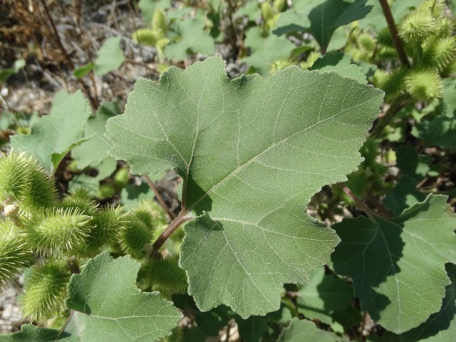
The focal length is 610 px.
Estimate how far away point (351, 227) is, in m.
0.283
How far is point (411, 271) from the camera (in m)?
0.268
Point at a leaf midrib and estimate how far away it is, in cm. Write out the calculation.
Location: (268, 149)
Opposite edges: (184, 208), (369, 88)
Size in the image = sqrt((369 - 184)**2 + (208 - 88)**2) = 221 px
Actual size ~ 8.6 cm
Distance from the camera = focal length * actual size / size in the image = 610 * 8.6 / 221 = 23.7 cm
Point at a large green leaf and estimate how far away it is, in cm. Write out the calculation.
Location: (247, 170)
Opposite edges: (217, 57), (262, 313)
Size in the image = sqrt((262 - 217)**2 + (313 - 57)**2) = 260 px
Actual size ~ 9.8 cm
Distance from the camera = focal length * actual size / size in the image = 610 * 9.8 / 260 = 23.0 cm
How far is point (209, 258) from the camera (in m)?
0.223
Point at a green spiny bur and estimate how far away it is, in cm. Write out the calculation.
Location: (56, 229)
Opposite edges: (26, 233), (90, 225)
Size in the image = sqrt((90 - 26)**2 + (233 - 225)**2) = 64 px
Actual size ~ 2.5 cm
Distance from the camera = focal length * actual size / size in the image = 610 * 2.5 / 64 = 23.8 cm
